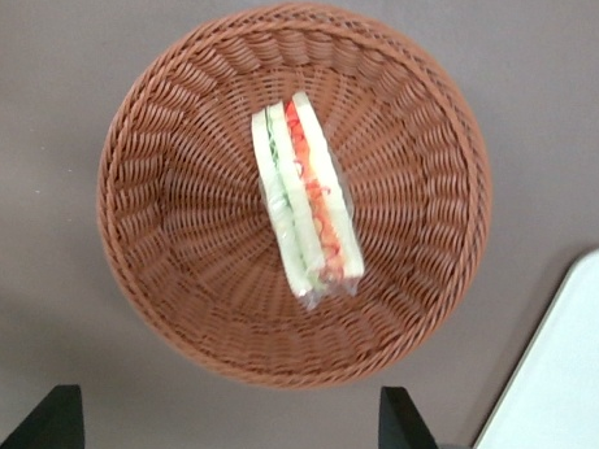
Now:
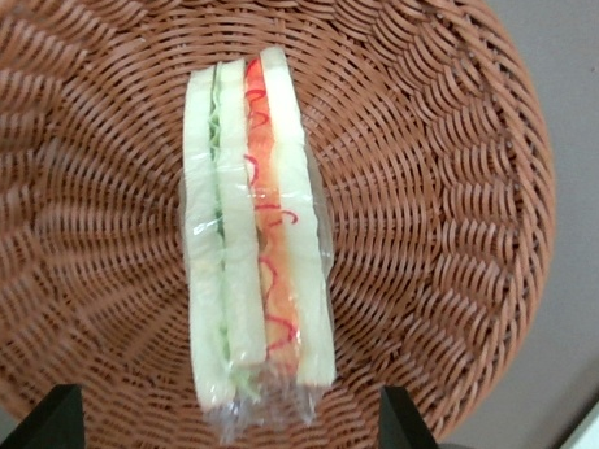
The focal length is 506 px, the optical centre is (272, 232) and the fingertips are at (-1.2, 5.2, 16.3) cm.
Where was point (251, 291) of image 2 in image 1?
[311, 233]
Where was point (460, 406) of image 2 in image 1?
[453, 296]
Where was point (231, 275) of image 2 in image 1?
[299, 227]
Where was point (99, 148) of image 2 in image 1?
[199, 171]
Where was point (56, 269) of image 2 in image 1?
[180, 252]
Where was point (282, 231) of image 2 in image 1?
[323, 199]
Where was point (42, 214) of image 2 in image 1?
[167, 219]
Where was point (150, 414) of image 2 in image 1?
[255, 338]
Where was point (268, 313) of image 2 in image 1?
[322, 243]
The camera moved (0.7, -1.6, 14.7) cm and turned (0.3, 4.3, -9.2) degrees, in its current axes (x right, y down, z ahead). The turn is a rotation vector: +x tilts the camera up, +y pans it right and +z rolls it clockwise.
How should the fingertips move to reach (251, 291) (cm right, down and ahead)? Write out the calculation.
Same point in image 1: (311, 233)
Lens distortion: small
With the camera's turn undone = (311, 233) rotated by (-0.3, -4.3, 9.2) degrees = (272, 239)
Disparity in y = 239 - 291 = -52 px
Pixels from centre = 239 - 232 = 7 px
Depth = (focal length * move down - pixels from centre * move ahead) / disparity = (506 * (-1.6) - 7 * 14.7) / (-52) = (-809.6 - 102.9) / (-52) = -912.5 / (-52) = 17.5 cm
Right of the camera = (x - centre x) * depth / focal length = (251 - 272) * 17.5 / 506 = -0.7 cm
Down from the camera = (y - centre y) * depth / focal length = (291 - 232) * 17.5 / 506 = 2.0 cm
From the fingertips = (right, down, depth) - fingertips = (-0.7, 2.0, 17.5) - (-1.2, 5.2, 16.3) = (0.5, -3.2, 1.2) cm
Between the fingers? no
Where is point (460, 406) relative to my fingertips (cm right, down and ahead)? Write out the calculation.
Same point in image 1: (453, 296)
Lens distortion: small
With the camera's turn undone = (453, 296) rotated by (-0.3, -4.3, 9.2) degrees = (399, 322)
Disparity in y = 322 - 406 = -84 px
Pixels from centre = 322 - 232 = 90 px
Depth = (focal length * move down - pixels from centre * move ahead) / disparity = (506 * (-1.6) - 90 * 14.7) / (-84) = (-809.6 - 1323) / (-84) = -2132.6 / (-84) = 25.4 cm
Right of the camera = (x - centre x) * depth / focal length = (460 - 272) * 25.4 / 506 = 9.4 cm
Down from the camera = (y - centre y) * depth / focal length = (406 - 232) * 25.4 / 506 = 8.7 cm
From the fingertips = (right, down, depth) - fingertips = (9.4, 8.7, 25.4) - (-1.2, 5.2, 16.3) = (10.6, 3.5, 9.1) cm
Between the fingers? no
